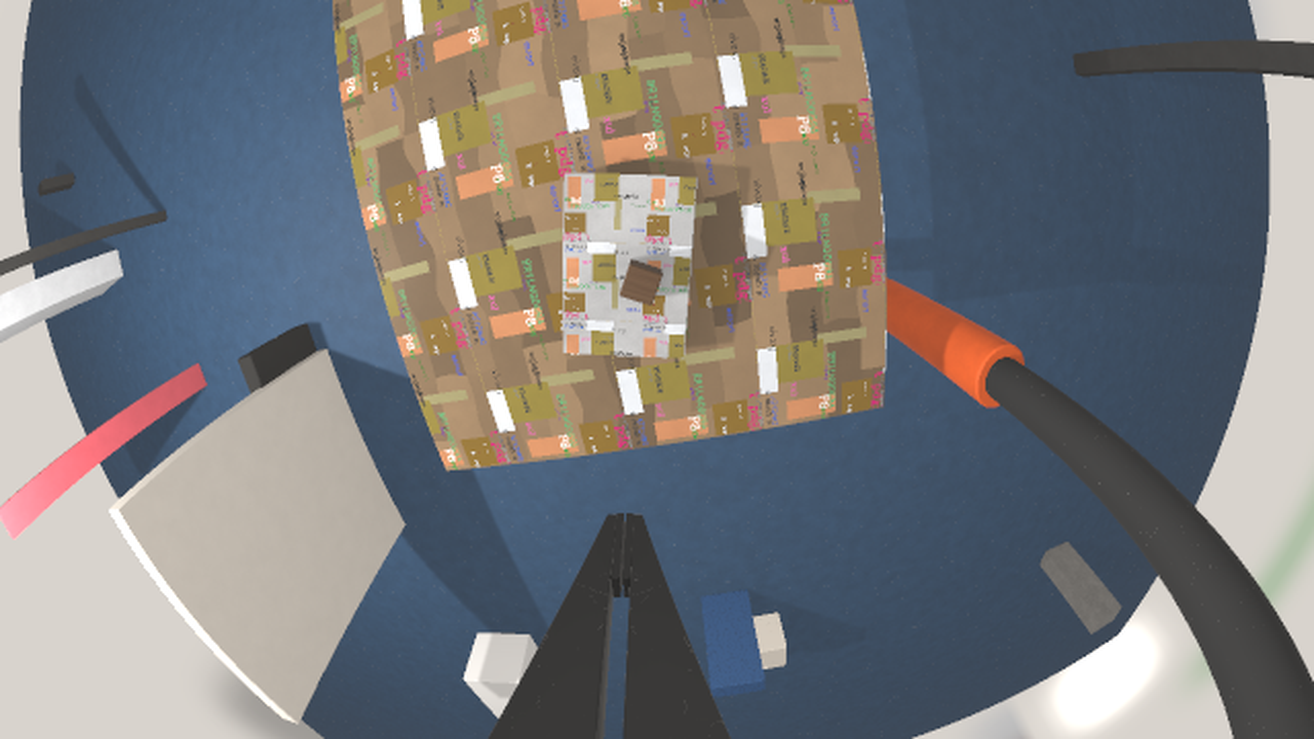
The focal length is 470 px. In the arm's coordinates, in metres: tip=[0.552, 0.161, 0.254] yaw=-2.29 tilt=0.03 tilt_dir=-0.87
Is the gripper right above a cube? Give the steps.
Cube: pixel (641, 282)
Where the gripper would land: (642, 296)
Error right in the image ≈ 0.000 m
Error up in the image ≈ 0.021 m
Image right, in the arm's axes = (cos(yaw), sin(yaw)) = (cos(-2.29), sin(-2.29)) = (-0.659, -0.752)
Image up, in the arm's axes = (-sin(yaw), cos(yaw)) = (0.752, -0.659)
Move = error right × image right + error up × image up = 0.000 × (-0.659, -0.752) + 0.021 × (0.752, -0.659) = (0.016, -0.014) m
Goal = tip + move = (0.552, 0.161) + (0.016, -0.014) = (0.568, 0.147) m
Length of the move = √(0.016² + (-0.014)²) = 0.021 m
Lined up (within 0.02 m)? 0.021 ≥ 0.02, so no
